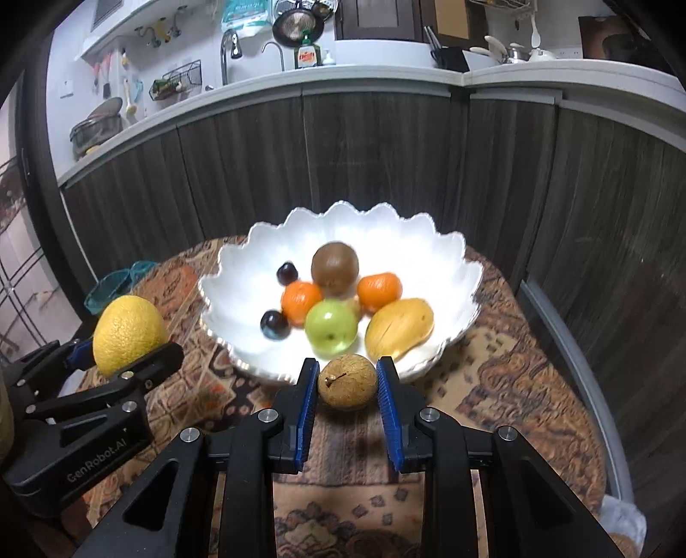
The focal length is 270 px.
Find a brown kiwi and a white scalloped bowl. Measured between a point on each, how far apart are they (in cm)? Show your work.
Brown kiwi: at (334, 268), depth ≈ 28.1 cm
White scalloped bowl: at (432, 268), depth ≈ 29.3 cm
Gap across the image ≈ 11.1 cm
Depth gap = 29.3 − 28.1 = 1.2 cm
Distance = √(gap across the image² + depth gap²) = √(11.1² + 1.2²) = 11.2 cm
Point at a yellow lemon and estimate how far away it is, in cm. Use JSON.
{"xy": [129, 328], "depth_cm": 10.6}
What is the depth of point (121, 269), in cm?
88.9
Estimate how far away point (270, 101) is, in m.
0.54
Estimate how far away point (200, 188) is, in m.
0.70
